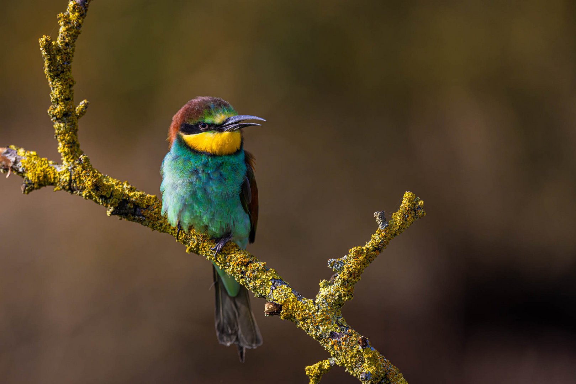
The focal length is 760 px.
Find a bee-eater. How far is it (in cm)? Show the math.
Position in the image: (215, 200)
Endpoints: (197, 98), (241, 361)
Apparent span = sqrt((241 - 197)**2 + (361 - 98)**2) = 267 px
Actual span ~ 22.0 cm
Depth = focal length * actual span / apparent span = 760 * 22.0 / 267 = 62.6 cm
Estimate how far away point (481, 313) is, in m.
0.84
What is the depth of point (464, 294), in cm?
84.4
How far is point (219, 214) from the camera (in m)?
0.62
